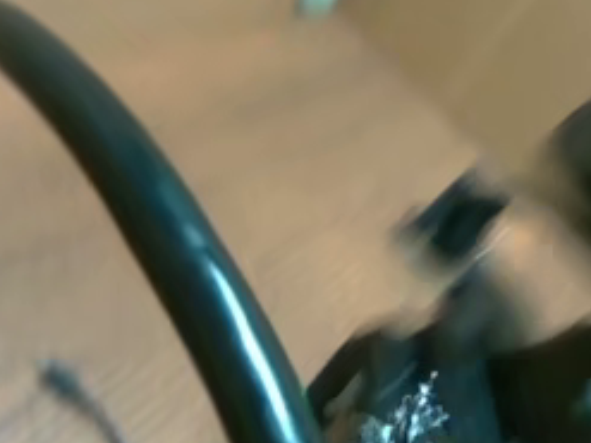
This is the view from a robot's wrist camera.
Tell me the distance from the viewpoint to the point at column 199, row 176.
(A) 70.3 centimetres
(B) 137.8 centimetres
(A)
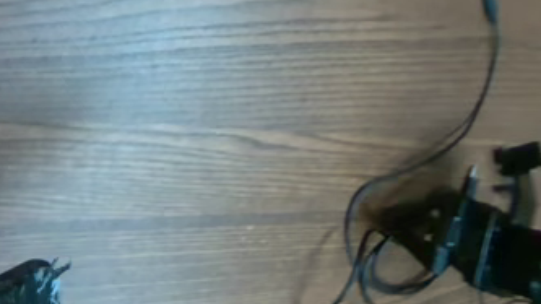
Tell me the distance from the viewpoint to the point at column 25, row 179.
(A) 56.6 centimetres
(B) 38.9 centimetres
(B)
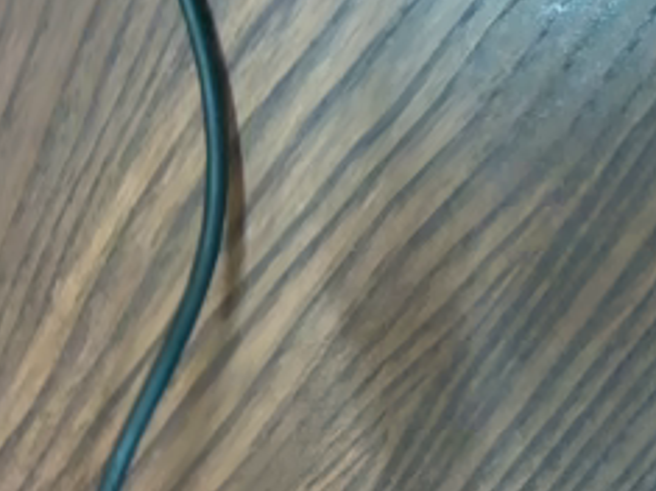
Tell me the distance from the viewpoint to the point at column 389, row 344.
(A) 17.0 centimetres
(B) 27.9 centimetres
(A)
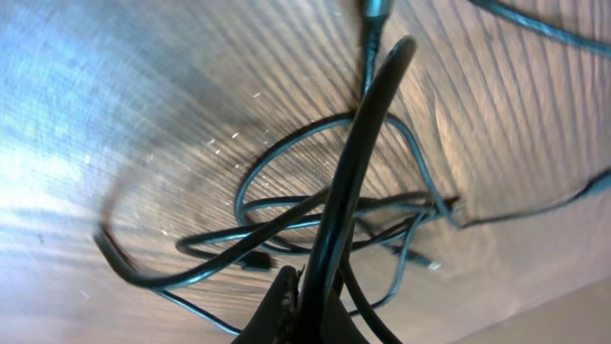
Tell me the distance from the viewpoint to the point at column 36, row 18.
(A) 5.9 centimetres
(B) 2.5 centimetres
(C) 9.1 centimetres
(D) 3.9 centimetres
(C)
